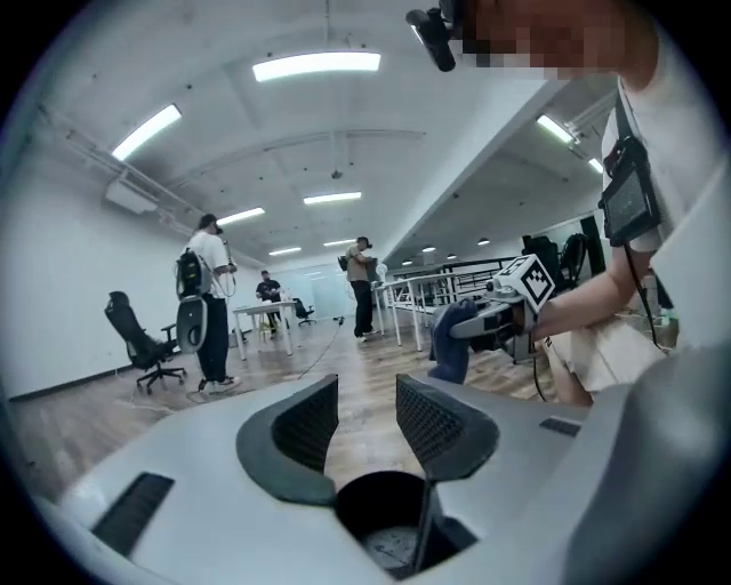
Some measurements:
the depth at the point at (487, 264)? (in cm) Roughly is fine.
307

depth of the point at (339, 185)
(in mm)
3260

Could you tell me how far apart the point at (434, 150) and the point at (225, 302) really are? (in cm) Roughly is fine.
367

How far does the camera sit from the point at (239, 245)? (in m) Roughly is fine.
4.66

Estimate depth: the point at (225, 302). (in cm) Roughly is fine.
132

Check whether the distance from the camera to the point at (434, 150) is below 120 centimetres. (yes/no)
No.

